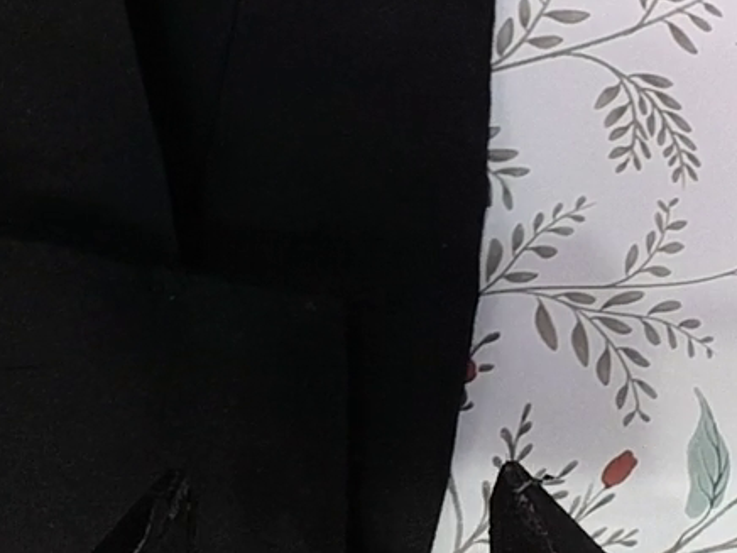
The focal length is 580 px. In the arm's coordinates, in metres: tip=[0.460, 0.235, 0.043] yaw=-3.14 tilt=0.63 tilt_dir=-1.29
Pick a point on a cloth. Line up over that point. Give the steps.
Cloth: pixel (671, 364)
Going straight down, the gripper lands at: (366, 452)
Error right in the picture ≈ 0.072 m
Error up in the picture ≈ 0.016 m
Picture right, in the arm's axes = (cos(yaw), sin(yaw)) = (cos(-3.14), sin(-3.14)) = (-1.000, -0.002)
Picture up, in the arm's axes = (-sin(yaw), cos(yaw)) = (0.002, -1.000)
Move = error right × picture right + error up × picture up = 0.072 × (-1.000, -0.002) + 0.016 × (0.002, -1.000) = (-0.072, -0.016) m
New position = tip + move = (0.460, 0.235) + (-0.072, -0.016) = (0.388, 0.219) m
Length of the move = √((-0.072)² + (-0.016)²) = 0.074 m
Lined up to begin with (within 0.02 m)? 0.074 ≥ 0.02, so no
